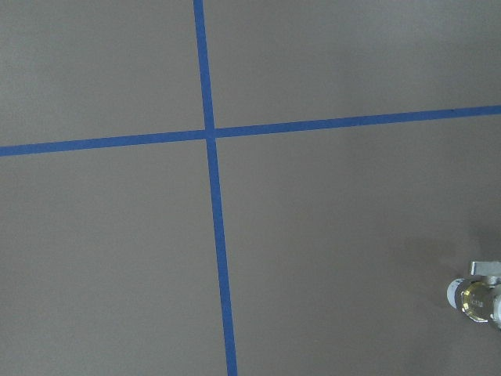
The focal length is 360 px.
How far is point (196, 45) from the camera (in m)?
0.40
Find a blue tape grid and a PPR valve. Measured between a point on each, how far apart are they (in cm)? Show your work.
Blue tape grid: pixel (211, 133), depth ≈ 39.0 cm
PPR valve: pixel (473, 295), depth ≈ 35.2 cm
Difference in the image plane ≈ 30.6 cm
Depth difference = 39.0 − 35.2 = 3.8 cm
Distance = √(difference in the image plane² + depth difference²) = √(30.6² + 3.8²) = 30.8 cm
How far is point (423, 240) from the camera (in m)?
0.40
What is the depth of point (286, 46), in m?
0.40
